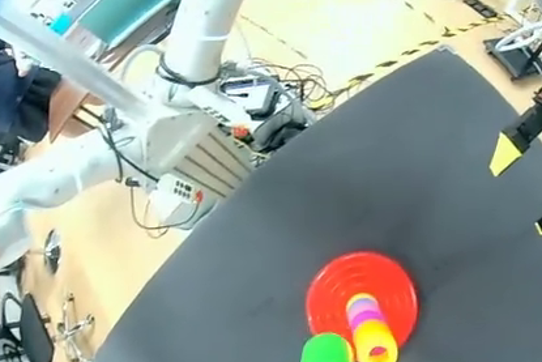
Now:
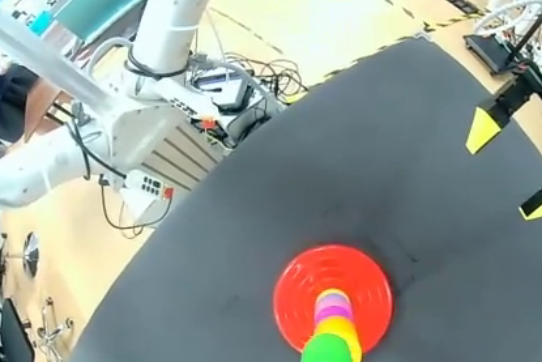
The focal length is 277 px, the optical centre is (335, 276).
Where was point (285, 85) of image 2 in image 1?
[310, 90]
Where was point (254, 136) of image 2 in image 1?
[288, 147]
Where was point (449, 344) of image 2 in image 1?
[468, 348]
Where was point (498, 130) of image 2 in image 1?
[519, 155]
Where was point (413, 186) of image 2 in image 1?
[438, 198]
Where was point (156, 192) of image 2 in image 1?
[187, 196]
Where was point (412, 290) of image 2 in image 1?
[435, 296]
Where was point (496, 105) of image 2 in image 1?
[518, 133]
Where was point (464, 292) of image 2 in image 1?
[483, 299]
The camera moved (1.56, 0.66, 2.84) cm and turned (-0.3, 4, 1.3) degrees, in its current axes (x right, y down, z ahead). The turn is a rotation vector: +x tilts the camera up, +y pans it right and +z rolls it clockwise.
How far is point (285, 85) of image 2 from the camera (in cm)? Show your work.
Same point in image 1: (310, 90)
Lens distortion: too large to triangulate
Depth by eye ≈ 108.8 cm
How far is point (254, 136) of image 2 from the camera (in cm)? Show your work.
Same point in image 1: (288, 147)
Lens distortion: too large to triangulate
Depth by eye ≈ 39.7 cm
